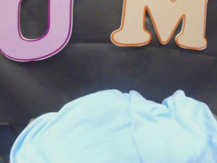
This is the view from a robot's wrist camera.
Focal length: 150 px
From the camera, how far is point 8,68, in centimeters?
43.7 cm.
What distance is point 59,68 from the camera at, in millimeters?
453 mm.
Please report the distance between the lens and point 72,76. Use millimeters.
462 mm.
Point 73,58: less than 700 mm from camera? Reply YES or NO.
YES.
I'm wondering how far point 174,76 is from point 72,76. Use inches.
13.0 in.
